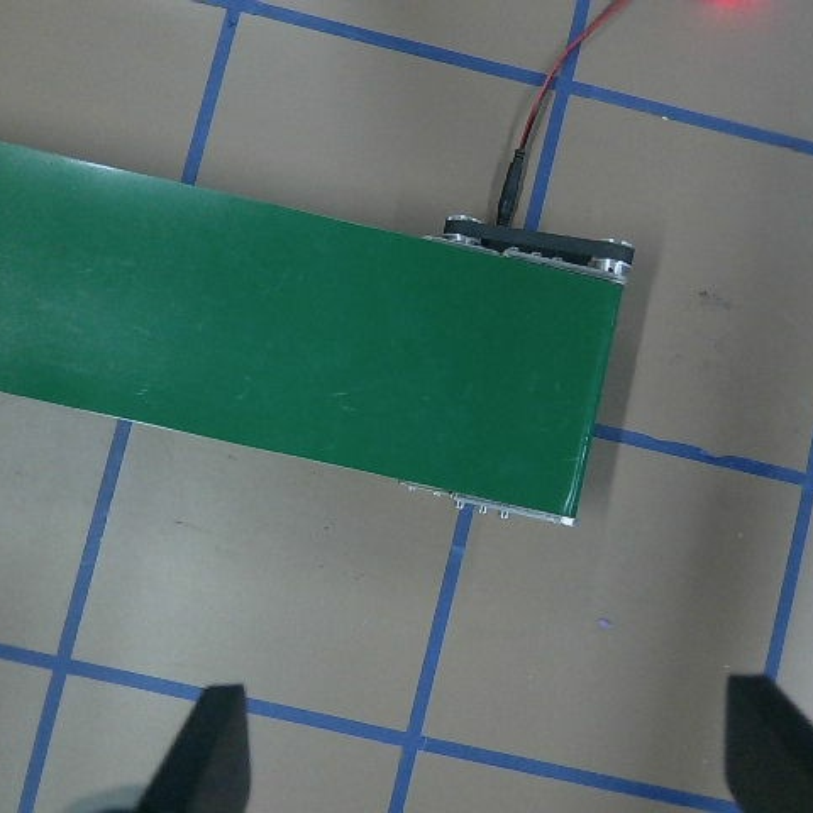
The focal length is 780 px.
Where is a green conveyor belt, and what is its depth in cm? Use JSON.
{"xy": [48, 278], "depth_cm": 46.8}
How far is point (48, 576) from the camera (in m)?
0.53
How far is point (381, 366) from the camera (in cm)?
47.5
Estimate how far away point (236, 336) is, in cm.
47.2
